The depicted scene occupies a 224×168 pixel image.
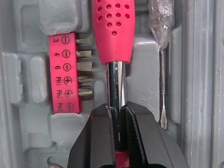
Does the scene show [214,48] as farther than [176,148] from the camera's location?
Yes

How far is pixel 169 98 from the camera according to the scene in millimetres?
113

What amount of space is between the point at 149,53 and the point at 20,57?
3.11 inches

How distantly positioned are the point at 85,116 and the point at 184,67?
0.210ft

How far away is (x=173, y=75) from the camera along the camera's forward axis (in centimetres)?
11.1

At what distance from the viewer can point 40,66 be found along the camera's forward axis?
109 mm

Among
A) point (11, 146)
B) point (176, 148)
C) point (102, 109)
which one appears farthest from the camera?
point (11, 146)

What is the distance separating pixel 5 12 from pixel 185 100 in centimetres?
11.8

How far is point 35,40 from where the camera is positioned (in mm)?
118

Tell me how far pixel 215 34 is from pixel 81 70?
0.079 m

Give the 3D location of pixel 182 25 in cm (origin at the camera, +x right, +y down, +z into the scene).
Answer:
(4.0, -3.3, 10.9)

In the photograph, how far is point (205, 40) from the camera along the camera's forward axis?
0.108 metres

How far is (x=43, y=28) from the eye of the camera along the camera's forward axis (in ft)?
0.348

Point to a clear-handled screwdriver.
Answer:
(161, 12)

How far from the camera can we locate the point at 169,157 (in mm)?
62

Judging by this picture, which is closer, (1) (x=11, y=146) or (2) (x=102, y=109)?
(2) (x=102, y=109)

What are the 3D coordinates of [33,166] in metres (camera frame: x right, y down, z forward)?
(-0.053, 0.056, 0.119)

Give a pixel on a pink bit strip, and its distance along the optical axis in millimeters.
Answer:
(64, 73), 109 millimeters

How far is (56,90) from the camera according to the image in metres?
0.109
